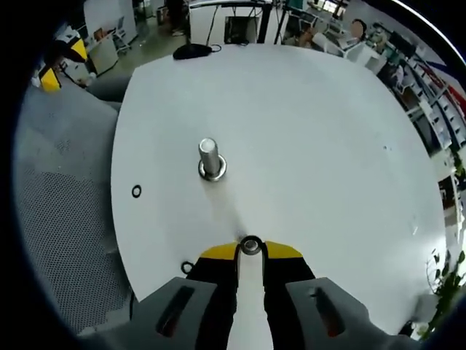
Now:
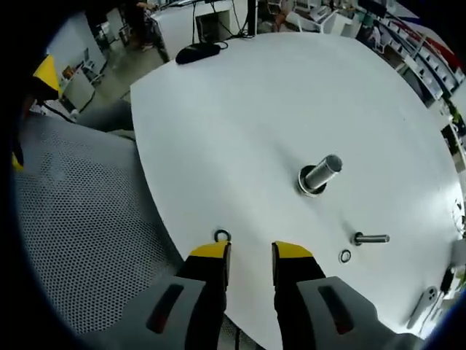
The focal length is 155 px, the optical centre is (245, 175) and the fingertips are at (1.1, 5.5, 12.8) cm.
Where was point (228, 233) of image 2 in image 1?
[141, 190]
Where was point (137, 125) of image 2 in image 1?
[125, 104]
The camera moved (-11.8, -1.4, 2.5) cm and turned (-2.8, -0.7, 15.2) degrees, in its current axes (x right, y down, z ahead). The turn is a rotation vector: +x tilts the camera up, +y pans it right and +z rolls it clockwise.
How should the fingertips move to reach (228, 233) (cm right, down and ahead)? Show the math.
Same point in image 1: (141, 190)
Lens distortion: too large to triangulate
Depth ≈ 16.4 cm
Right of the camera ≈ -1.9 cm
Down from the camera ≈ 6.5 cm
From the fingertips = (right, down, depth) - fingertips = (-1.9, 6.5, 16.4) - (1.1, 5.5, 12.8) = (-3.0, 1.0, 3.6) cm
If I closed now, would that point be between the fingertips? no
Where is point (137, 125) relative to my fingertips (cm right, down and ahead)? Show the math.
Same point in image 1: (125, 104)
Lens distortion: too large to triangulate
Depth ≈ 22.0 cm
Right of the camera ≈ -19.5 cm
Down from the camera ≈ -9.1 cm
From the fingertips = (right, down, depth) - fingertips = (-19.5, -9.1, 22.0) - (1.1, 5.5, 12.8) = (-20.6, -14.6, 9.2) cm
If I closed now, would that point be between the fingertips? no
